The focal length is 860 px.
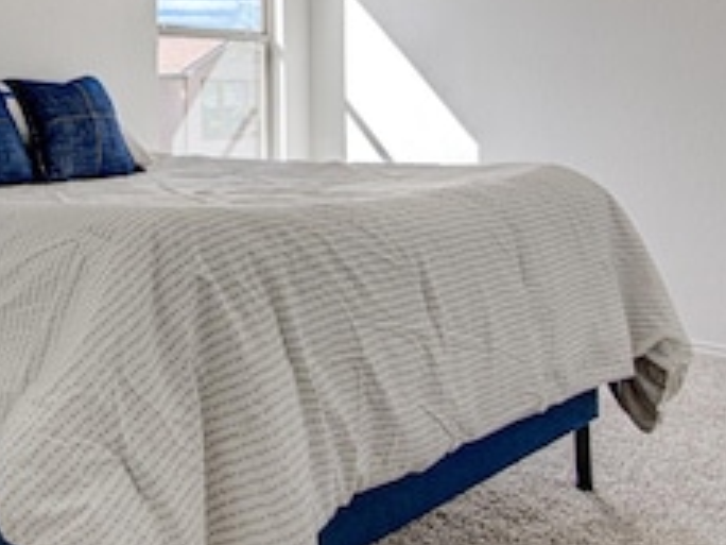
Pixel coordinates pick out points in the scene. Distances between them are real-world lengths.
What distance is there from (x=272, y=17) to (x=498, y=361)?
135 inches

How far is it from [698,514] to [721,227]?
1.83m

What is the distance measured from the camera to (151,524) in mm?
1140

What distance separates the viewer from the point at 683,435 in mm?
2959

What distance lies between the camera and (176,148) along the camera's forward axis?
432cm

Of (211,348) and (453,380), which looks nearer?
(211,348)

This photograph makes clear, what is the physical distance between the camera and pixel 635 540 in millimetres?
2206

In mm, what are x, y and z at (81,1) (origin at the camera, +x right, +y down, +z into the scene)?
(-1241, -1206, 3592)

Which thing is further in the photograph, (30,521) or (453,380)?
(453,380)

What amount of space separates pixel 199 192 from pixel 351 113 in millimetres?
2674

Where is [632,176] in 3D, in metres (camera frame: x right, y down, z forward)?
(1.08, -0.43, 4.09)

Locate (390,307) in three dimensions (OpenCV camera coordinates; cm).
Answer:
(3, 6, 157)

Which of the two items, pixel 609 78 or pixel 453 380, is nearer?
pixel 453 380

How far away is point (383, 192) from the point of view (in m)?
1.96

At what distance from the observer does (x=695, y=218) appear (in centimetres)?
397

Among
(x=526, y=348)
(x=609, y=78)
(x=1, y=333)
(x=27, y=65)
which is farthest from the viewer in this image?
(x=609, y=78)

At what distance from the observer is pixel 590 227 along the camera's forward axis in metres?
2.27

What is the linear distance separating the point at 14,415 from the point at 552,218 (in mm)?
1353

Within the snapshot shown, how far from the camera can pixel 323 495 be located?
4.55 ft

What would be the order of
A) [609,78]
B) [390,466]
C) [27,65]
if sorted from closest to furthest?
[390,466] → [27,65] → [609,78]

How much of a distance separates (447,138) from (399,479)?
3070mm

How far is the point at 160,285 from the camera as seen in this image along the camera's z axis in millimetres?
1196

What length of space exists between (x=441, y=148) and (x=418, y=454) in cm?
310
